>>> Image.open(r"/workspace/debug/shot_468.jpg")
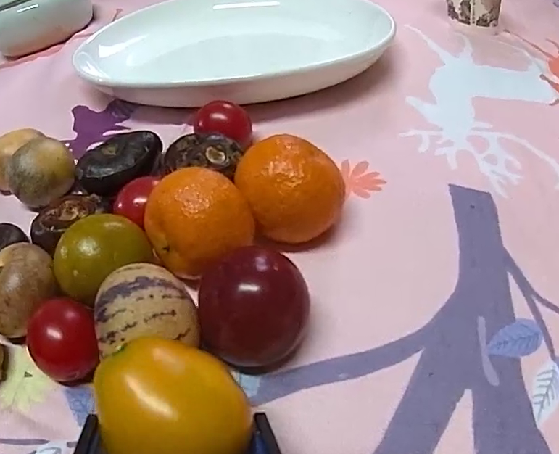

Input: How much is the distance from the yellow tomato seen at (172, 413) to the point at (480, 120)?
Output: roughly 260 millimeters
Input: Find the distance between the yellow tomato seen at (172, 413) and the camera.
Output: roughly 90 millimeters
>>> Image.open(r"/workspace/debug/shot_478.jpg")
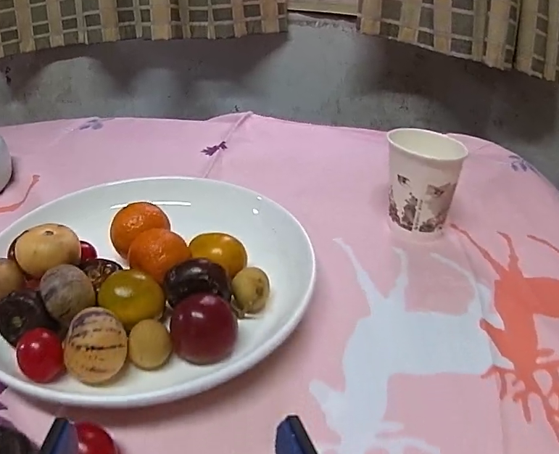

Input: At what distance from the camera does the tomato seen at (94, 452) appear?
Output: roughly 181 millimeters
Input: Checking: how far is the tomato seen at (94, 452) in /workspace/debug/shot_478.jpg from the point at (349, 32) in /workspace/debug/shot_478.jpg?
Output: roughly 964 millimeters
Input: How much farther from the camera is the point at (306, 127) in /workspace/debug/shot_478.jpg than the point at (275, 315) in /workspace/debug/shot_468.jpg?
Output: 453 millimeters
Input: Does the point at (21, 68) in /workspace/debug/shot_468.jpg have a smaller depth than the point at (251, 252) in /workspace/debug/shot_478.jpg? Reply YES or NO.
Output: NO
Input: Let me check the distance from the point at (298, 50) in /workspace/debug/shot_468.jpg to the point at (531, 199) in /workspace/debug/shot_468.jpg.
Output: roughly 216 millimeters
